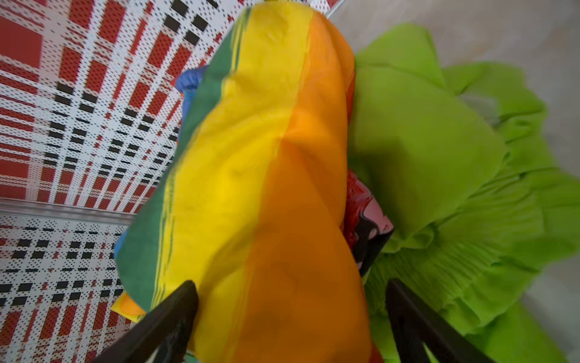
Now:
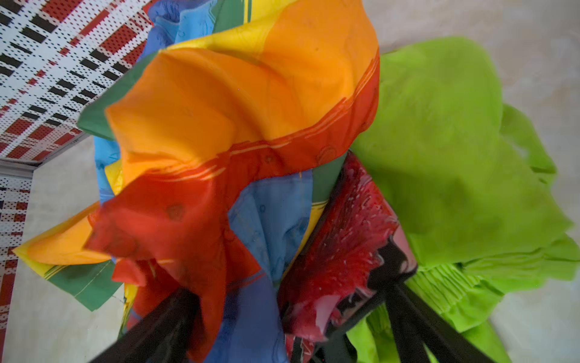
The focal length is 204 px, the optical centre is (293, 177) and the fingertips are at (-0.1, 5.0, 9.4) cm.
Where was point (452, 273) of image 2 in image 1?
[462, 252]
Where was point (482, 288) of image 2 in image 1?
[504, 266]
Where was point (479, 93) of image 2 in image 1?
[415, 65]
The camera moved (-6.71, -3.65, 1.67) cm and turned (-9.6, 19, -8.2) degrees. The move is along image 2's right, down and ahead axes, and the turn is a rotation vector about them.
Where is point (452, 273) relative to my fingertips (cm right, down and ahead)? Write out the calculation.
Match in image 1: (462, 252)
Lens distortion: small
Corrected for the turn = (462, 252) rotated by (9.6, -19, 8.2) degrees = (358, 220)
Shift in x = 358 - 452 = -94 px
Pixels from centre = 358 - 293 = 65 px
Depth = (focal length * move right - pixels from centre * move ahead) / shift = (204 * (-6.71) - 65 * 1.67) / (-94) = (-1368.84 - 108.55) / (-94) = -1477.39 / (-94) = 15.7 cm
Right of the camera ~ 12.3 cm
Down from the camera ~ 7.0 cm
From the fingertips = (right, down, depth) - fingertips = (12.3, 7.0, 15.7) - (-0.1, 5.0, 9.4) = (12.4, 2.0, 6.3) cm
Would the fingertips close on that exact spot? no
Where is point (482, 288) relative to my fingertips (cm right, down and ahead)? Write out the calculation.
Match in image 1: (504, 266)
Lens distortion: small
Corrected for the turn = (504, 266) rotated by (9.6, -19, 8.2) degrees = (382, 231)
Shift in x = 382 - 482 = -100 px
Pixels from centre = 382 - 293 = 89 px
Depth = (focal length * move right - pixels from centre * move ahead) / shift = (204 * (-6.71) - 89 * 1.67) / (-100) = (-1368.84 - 148.63) / (-100) = -1517.47 / (-100) = 15.2 cm
Right of the camera ~ 14.2 cm
Down from the camera ~ 7.8 cm
From the fingertips = (right, down, depth) - fingertips = (14.2, 7.8, 15.2) - (-0.1, 5.0, 9.4) = (14.3, 2.8, 5.8) cm
Would the fingertips close on that exact spot? no
